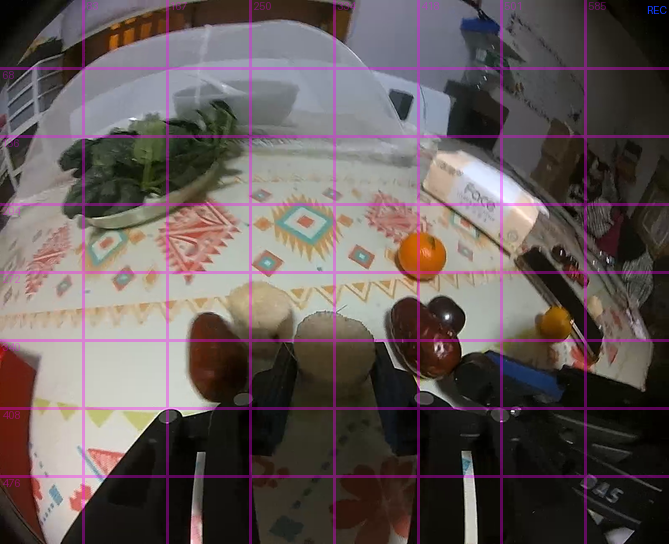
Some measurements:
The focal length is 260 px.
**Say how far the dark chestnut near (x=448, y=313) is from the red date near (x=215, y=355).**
around 13.0 cm

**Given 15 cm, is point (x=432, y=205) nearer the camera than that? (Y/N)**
N

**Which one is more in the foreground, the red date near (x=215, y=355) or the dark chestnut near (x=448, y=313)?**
the red date

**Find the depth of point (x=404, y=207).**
around 26.0 cm

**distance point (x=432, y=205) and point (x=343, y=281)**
around 17.5 cm

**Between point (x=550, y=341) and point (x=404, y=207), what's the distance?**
around 20.7 cm

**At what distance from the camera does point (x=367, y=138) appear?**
around 30.1 cm

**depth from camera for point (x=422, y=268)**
around 17.6 cm

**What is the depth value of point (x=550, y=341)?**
around 17.5 cm

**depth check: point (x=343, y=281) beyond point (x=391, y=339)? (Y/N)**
Y

